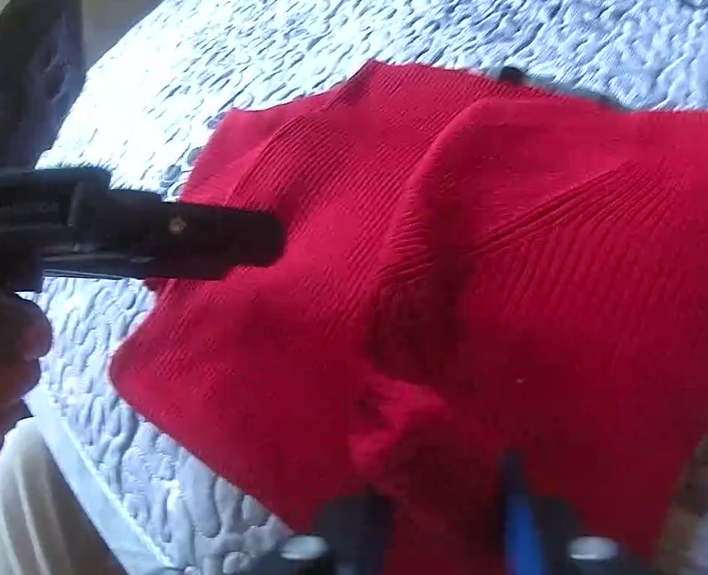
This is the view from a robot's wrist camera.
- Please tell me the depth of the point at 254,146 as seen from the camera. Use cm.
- 30.3 centimetres
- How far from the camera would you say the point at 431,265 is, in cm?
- 17.2 centimetres
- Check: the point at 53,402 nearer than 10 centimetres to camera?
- nope
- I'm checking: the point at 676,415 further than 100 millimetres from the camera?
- yep
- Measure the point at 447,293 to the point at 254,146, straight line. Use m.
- 0.196 metres
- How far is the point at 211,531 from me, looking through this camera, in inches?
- 8.2 inches
